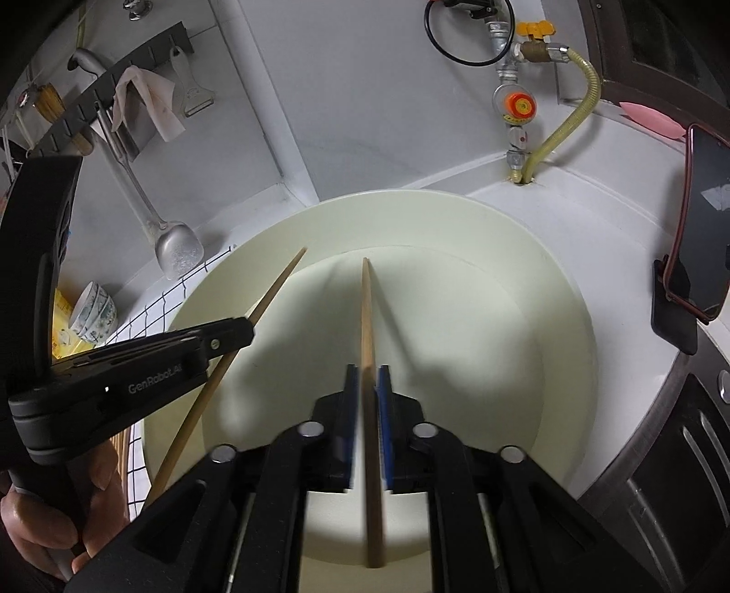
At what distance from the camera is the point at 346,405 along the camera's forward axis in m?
0.089

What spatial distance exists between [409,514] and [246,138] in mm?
552

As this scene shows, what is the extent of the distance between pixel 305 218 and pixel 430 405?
19.3cm

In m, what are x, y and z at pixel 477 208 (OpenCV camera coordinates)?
(0.081, -0.075, 0.184)

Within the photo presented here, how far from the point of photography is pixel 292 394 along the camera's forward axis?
192mm

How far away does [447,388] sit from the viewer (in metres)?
0.160

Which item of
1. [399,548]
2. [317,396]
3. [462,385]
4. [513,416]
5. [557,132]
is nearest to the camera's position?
[399,548]

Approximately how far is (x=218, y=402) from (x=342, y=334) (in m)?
0.118

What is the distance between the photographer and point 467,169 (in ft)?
1.029

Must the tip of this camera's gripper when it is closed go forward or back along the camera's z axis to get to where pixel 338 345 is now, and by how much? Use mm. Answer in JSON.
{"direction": "forward", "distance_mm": 78}

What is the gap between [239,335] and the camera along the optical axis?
5.90 inches

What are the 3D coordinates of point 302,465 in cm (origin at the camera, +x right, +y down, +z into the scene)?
(-1.6, 3.9, 6.2)

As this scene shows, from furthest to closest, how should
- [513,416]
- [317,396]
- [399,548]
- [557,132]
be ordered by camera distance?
[557,132] → [317,396] → [513,416] → [399,548]

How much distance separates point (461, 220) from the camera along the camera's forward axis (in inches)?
8.00

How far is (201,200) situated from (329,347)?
0.424m

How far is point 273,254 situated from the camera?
0.833ft

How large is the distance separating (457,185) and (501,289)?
0.633 feet

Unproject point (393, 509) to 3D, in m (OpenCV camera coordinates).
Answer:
(0.014, 0.105, 0.122)

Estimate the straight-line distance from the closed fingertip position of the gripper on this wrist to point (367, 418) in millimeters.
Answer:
26

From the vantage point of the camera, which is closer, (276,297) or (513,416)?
(513,416)

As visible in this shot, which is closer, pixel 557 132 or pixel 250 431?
pixel 250 431

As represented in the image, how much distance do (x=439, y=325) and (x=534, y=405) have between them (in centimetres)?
8.6

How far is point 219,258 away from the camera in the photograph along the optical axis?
0.362 m

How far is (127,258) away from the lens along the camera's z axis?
40.5 cm

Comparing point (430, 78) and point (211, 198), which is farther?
point (211, 198)

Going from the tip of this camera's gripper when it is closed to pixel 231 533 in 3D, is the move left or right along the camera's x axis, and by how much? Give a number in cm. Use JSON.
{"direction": "left", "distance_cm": 3.3}

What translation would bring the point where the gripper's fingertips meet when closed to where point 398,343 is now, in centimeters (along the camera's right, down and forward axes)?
(2.1, -1.4, 6.2)
